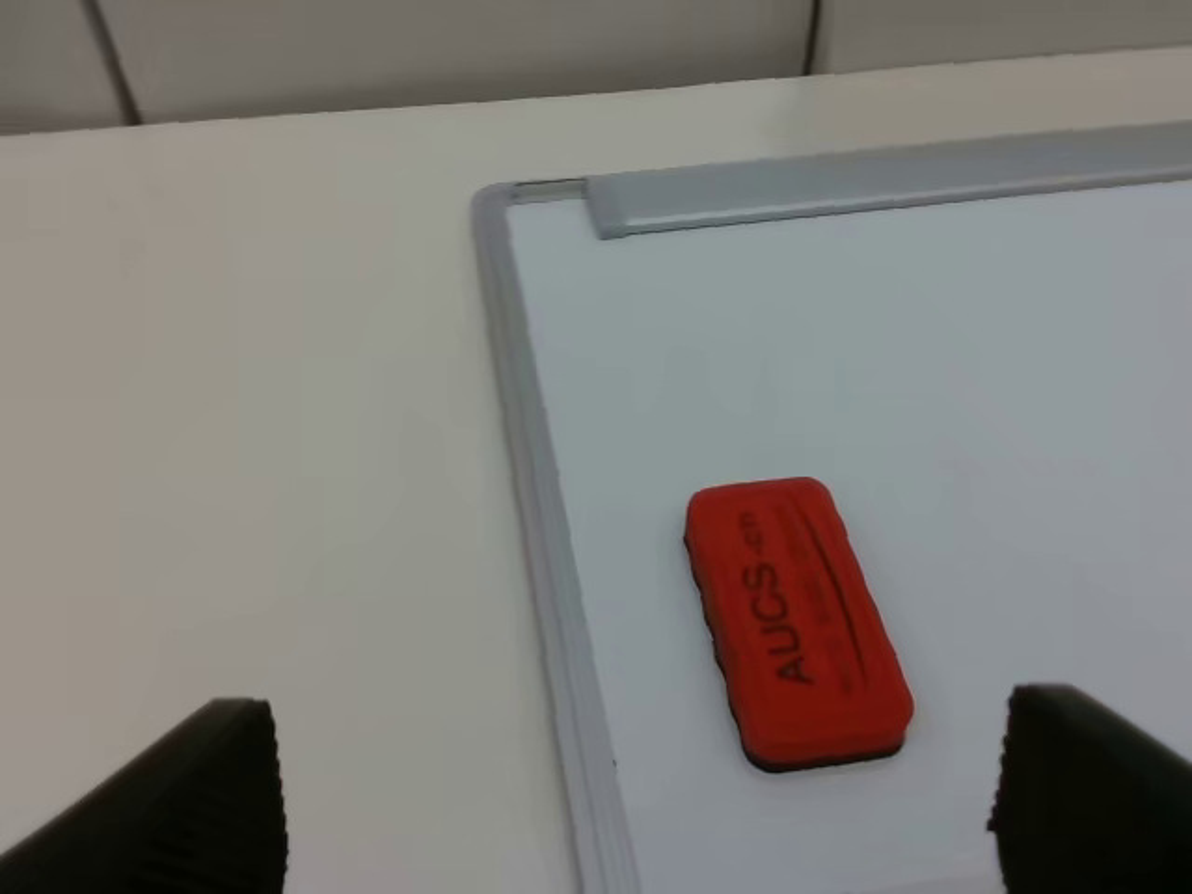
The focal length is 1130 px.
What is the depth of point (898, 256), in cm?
55.6
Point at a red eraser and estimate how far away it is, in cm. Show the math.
Location: (798, 624)
Edge pixels: (757, 483), (838, 762)
Apparent size = √((838 - 757)² + (762 - 483)²) = 291 px
Real size ≈ 11.0 cm
Distance = focal length × real size / apparent size = 1130 × 11.0 / 291 = 42.7 cm
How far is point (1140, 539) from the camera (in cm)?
44.5
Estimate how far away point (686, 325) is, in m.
0.52
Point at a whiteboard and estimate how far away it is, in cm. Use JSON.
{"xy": [969, 373], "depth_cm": 50.4}
